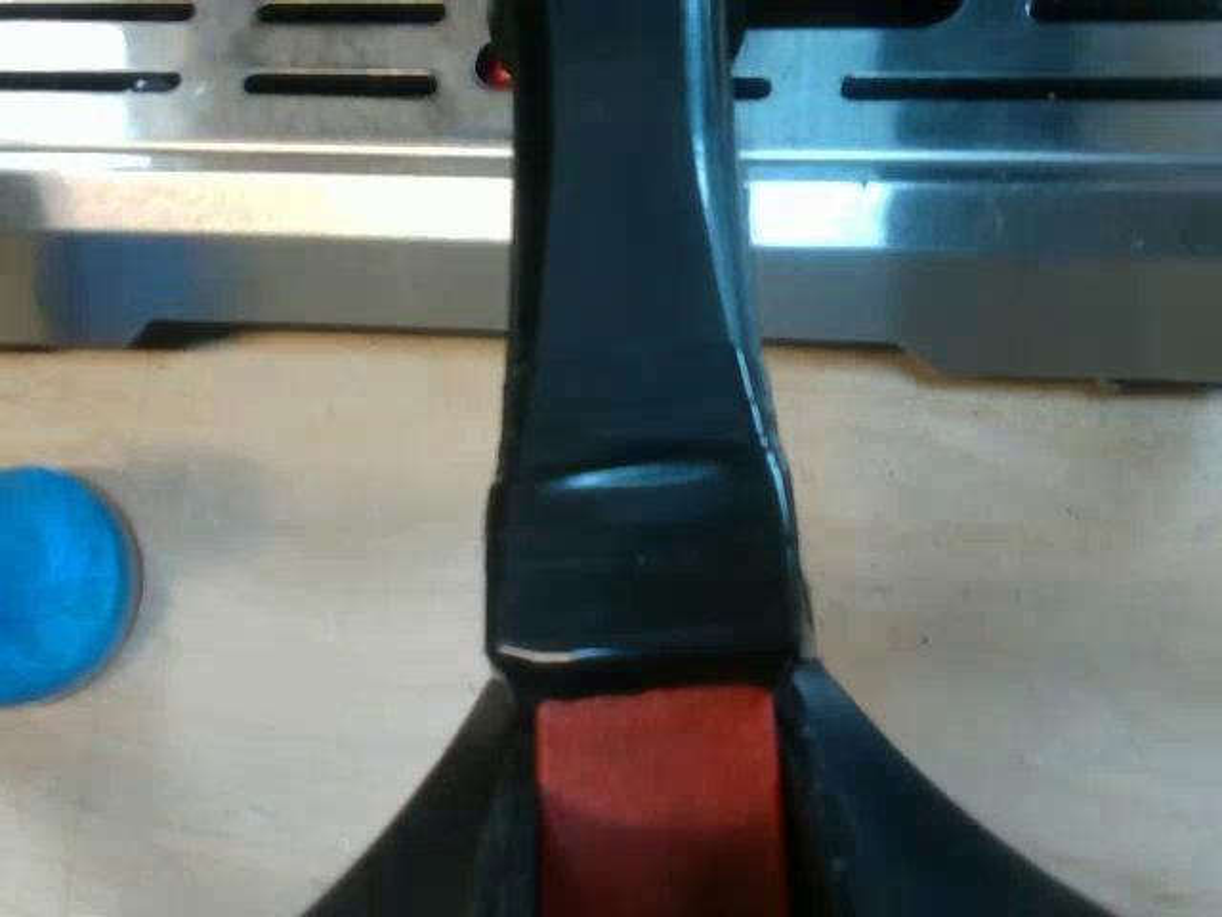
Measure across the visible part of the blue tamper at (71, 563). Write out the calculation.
True size ≈ 4.6 cm
Edges: (71, 472), (71, 692)
Size in pixels = 692 - 472 = 220 px
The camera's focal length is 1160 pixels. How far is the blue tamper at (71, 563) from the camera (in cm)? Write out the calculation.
Depth = focal length * true size / size in pixels = 1160 * 4.6 / 220 = 24.3 cm
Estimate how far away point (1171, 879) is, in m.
0.217
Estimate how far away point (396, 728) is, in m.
0.239
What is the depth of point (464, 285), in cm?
22.3
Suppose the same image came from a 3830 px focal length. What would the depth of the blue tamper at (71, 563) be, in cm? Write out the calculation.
Depth = focal length * true size / size in pixels = 3830 * 4.6 / 220 = 80.1 cm
